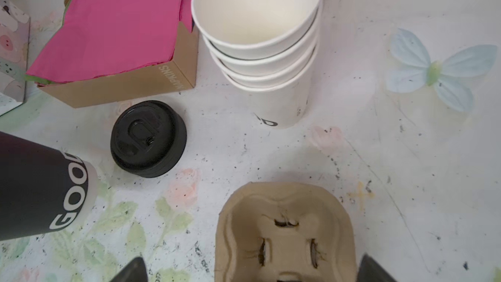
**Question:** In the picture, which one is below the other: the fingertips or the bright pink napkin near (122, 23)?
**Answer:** the fingertips

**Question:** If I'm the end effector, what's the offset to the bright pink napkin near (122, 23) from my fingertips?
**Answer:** 19.7 centimetres left, 4.8 centimetres up and 33.2 centimetres forward

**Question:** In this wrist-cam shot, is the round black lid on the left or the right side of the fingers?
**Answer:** left

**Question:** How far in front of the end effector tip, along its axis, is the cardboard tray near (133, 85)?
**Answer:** approximately 26.3 centimetres

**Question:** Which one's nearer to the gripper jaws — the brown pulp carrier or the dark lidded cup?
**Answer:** the brown pulp carrier

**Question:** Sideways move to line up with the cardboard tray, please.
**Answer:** 16.4 centimetres left

